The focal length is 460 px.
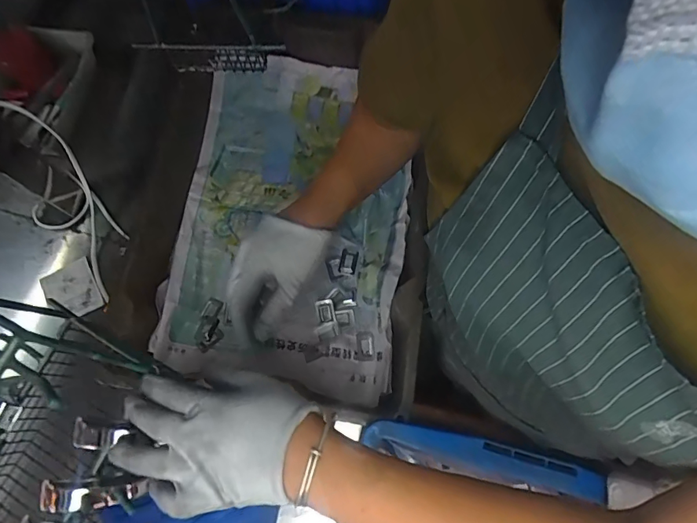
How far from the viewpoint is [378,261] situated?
2.253ft

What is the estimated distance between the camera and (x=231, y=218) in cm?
72.7

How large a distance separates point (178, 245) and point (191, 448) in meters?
0.44

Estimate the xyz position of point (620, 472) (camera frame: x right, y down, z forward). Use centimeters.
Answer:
(25.2, 19.6, 42.3)

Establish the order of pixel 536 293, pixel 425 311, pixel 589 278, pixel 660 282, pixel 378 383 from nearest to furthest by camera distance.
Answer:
pixel 660 282, pixel 589 278, pixel 536 293, pixel 425 311, pixel 378 383

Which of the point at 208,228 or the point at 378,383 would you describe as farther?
the point at 208,228

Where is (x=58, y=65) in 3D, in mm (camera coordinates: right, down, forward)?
(-555, -375, 871)

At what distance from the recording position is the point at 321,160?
0.76 metres

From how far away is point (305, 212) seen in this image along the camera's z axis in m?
0.41

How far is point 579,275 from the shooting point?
240 millimetres

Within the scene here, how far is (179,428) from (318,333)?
0.37 meters

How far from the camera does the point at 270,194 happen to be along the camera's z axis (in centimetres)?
73.8

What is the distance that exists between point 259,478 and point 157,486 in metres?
0.07

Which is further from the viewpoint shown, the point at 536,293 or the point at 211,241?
the point at 211,241

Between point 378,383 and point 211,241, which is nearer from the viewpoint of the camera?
point 378,383

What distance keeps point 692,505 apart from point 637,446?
0.04 meters

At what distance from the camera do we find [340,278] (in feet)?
2.29

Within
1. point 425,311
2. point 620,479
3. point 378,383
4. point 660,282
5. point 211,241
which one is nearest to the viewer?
point 660,282

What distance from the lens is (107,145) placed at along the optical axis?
81.2 centimetres

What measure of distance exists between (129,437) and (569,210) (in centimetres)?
33.7

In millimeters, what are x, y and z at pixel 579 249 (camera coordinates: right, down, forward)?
(119, -6, 235)

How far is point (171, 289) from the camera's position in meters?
0.65

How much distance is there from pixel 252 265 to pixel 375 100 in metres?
0.17
